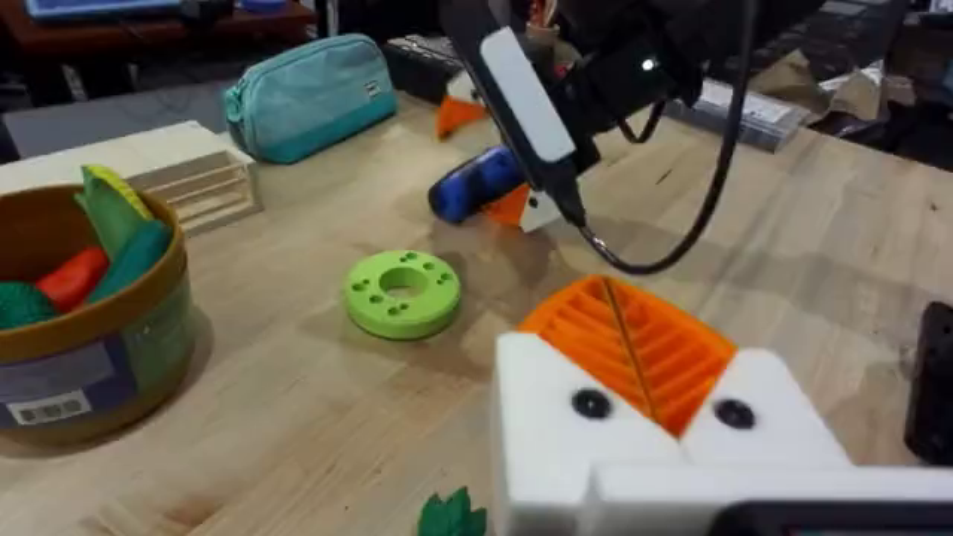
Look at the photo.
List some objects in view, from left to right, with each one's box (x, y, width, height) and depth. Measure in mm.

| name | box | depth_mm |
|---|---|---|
| brown bucket | [0, 186, 195, 258] | 274 |
| red toy vegetable | [36, 247, 73, 67] | 325 |
| dark green toy vegetable | [86, 219, 85, 85] | 299 |
| teal pencil case | [225, 34, 171, 130] | 573 |
| green plastic ring | [344, 250, 118, 89] | 431 |
| clear plastic case | [666, 79, 143, 73] | 740 |
| black remote control | [904, 302, 49, 164] | 371 |

